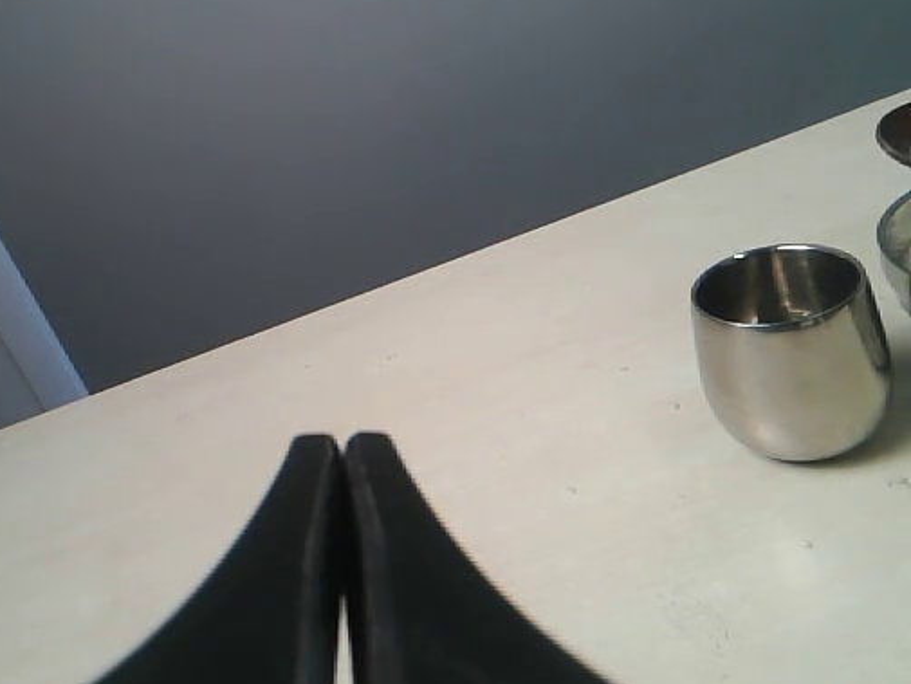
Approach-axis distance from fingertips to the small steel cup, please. 9.3 inches
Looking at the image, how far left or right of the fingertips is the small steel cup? right: 7.5 inches
